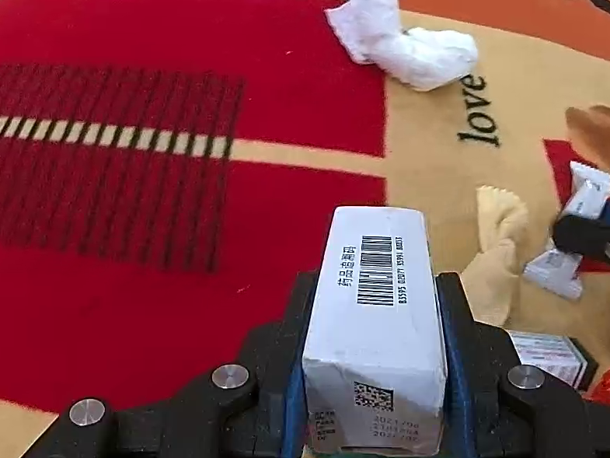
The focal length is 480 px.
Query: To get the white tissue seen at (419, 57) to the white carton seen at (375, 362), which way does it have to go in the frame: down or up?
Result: down
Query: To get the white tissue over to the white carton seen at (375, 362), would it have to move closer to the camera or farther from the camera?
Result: closer
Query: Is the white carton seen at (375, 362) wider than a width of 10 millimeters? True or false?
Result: true
